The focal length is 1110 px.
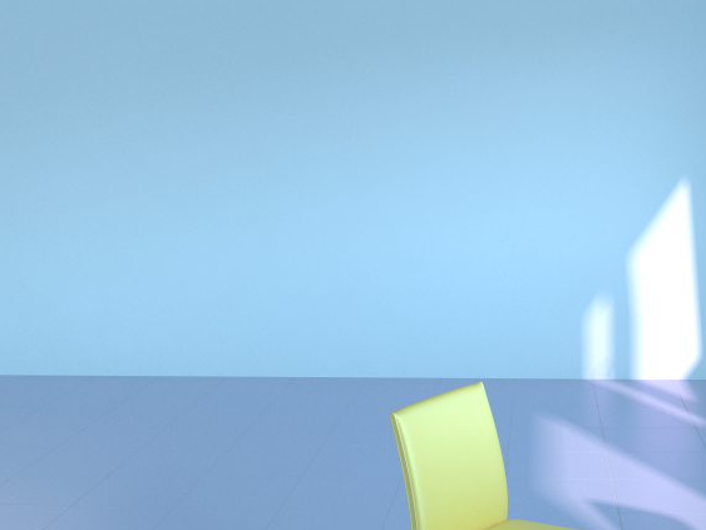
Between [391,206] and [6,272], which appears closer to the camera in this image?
[391,206]

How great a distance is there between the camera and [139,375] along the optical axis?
6.16m

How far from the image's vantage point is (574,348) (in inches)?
221

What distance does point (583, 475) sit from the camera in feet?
13.5

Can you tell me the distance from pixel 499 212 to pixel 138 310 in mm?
2042

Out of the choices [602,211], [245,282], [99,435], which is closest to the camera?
[99,435]

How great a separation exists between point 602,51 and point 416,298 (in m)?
1.54

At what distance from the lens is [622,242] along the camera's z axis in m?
5.55

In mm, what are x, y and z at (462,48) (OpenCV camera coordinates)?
(553, -1097, 5685)

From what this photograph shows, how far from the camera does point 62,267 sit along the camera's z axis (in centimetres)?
618

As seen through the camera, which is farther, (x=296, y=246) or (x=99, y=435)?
(x=296, y=246)

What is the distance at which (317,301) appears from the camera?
19.3 ft

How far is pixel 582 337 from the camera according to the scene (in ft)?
18.4

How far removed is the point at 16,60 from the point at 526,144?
9.11 feet

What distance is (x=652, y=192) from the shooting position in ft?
18.1

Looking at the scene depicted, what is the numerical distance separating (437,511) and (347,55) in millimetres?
3730

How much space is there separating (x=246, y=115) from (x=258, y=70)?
0.80 ft

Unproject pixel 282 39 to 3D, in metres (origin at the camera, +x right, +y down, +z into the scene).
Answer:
(-0.37, -1.17, 5.85)

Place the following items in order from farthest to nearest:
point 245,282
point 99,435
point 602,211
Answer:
point 245,282
point 602,211
point 99,435

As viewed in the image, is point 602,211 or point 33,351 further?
point 33,351

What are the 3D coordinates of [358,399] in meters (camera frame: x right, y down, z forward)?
(0.02, 0.66, 5.42)

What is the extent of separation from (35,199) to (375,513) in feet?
10.6

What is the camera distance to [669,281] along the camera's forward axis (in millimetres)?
5508
